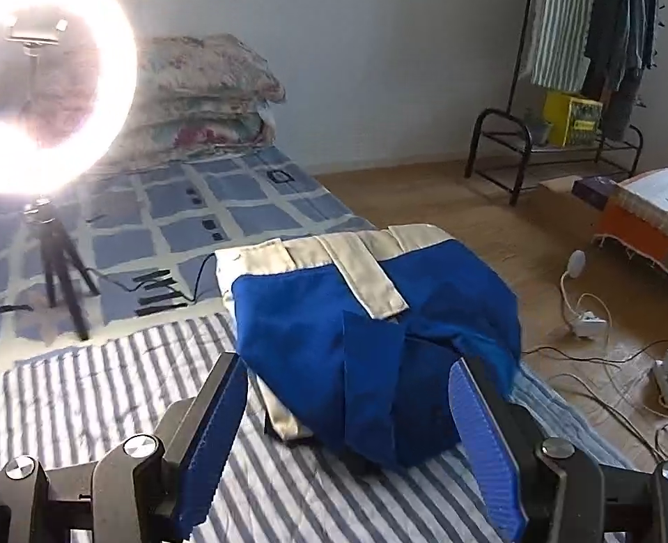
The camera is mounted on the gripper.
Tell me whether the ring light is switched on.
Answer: Yes, it is on.
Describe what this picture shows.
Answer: A blue and cream fabric item lies on a bed with a striped cover between two gripper jaws, with a lit ring light, stacked pillows and a clothes rack in the room.
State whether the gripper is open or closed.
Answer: Open.
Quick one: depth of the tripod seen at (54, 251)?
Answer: Approximately 0.487 m.
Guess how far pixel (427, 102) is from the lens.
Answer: Approximately 1.975 m.
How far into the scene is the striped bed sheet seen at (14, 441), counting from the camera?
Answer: Approximately 0.362 m.
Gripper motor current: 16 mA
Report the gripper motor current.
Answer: 16 mA
